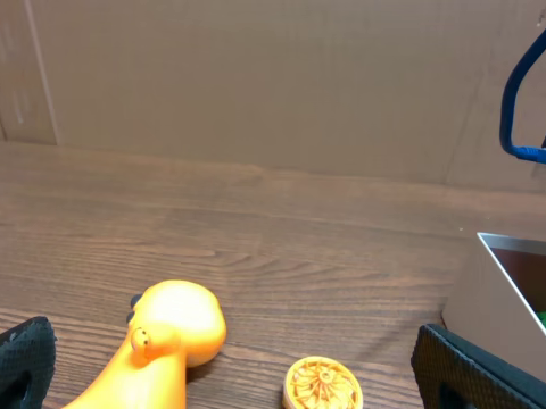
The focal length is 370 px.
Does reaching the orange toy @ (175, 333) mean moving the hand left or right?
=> Left.
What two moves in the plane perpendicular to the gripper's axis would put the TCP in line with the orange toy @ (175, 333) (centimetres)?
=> Left by 3.8 centimetres, down by 10.2 centimetres.
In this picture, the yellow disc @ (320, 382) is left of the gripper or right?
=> Right.
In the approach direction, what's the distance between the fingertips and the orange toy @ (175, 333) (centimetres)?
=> 10.3 centimetres.
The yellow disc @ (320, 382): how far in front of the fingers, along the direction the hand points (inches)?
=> 4.0 inches.
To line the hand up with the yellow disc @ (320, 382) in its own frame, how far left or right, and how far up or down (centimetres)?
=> Right by 5.7 centimetres, down by 14.5 centimetres.
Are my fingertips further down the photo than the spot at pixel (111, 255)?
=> Yes.
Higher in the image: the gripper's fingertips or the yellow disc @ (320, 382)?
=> The gripper's fingertips.
